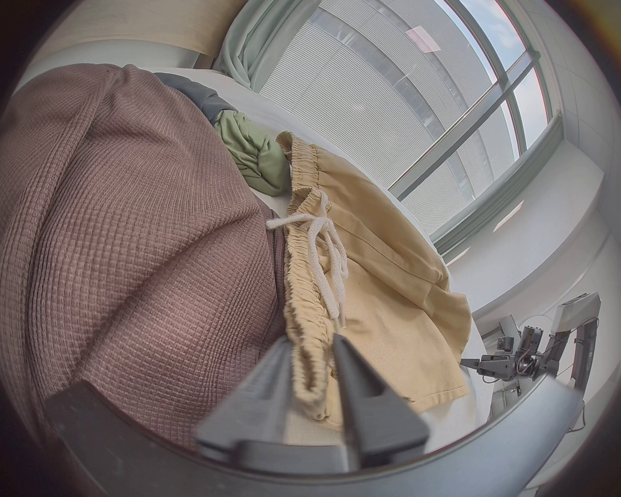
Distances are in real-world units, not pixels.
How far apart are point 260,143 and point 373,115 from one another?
1.20m

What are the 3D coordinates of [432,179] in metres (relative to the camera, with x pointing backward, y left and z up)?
(-1.172, -1.044, 0.591)

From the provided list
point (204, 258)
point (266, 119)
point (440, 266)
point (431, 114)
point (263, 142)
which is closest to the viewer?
point (204, 258)

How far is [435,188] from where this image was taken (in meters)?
1.23

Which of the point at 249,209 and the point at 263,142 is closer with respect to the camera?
the point at 249,209

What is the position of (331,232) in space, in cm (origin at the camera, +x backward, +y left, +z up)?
(-14.4, -1.8, 1.4)

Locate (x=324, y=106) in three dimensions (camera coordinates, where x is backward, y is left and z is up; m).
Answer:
(-0.888, -0.093, 0.922)

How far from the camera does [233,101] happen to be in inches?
12.59

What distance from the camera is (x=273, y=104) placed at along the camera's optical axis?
2.009ft

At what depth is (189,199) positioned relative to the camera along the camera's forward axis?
7.1 cm

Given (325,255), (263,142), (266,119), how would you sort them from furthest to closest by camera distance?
(266,119) > (263,142) > (325,255)

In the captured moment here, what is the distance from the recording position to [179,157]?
0.08m

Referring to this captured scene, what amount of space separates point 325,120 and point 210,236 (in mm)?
1232

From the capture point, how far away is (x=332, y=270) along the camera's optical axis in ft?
0.42

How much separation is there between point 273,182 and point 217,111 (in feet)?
0.36

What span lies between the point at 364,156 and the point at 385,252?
1.24m

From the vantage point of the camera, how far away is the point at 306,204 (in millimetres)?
144

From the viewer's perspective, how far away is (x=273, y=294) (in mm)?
103

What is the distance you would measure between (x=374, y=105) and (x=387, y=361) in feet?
4.44

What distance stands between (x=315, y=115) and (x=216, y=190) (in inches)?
46.76

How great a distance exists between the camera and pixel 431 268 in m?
0.18

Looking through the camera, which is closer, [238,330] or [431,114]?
[238,330]
